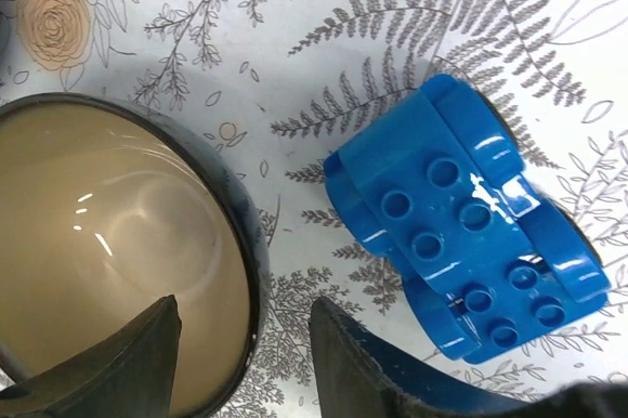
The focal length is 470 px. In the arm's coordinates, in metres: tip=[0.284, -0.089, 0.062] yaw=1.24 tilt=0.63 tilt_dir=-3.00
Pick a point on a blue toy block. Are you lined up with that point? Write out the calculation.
Blue toy block: pixel (441, 207)
Spot straight below the gripper: (244, 306)
Gap right in the picture ~ 0.057 m
Gap up in the picture ~ 0.031 m
Picture right, in the arm's axes = (cos(yaw), sin(yaw)) = (cos(1.24), sin(1.24)) = (0.325, 0.946)
Picture up, in the arm's axes = (-sin(yaw), cos(yaw)) = (-0.946, 0.325)
Move = gap right * picture right + gap up * picture up = 0.057 * (0.325, 0.946) + 0.031 * (-0.946, 0.325) = (-0.011, 0.064) m
New position = tip + move = (0.284, -0.089) + (-0.011, 0.064) = (0.273, -0.025) m
Length of the move = sqrt((-0.011)**2 + 0.064**2) = 0.065 m
Lined up (within 0.02 m)? 0.065 >= 0.02, so no
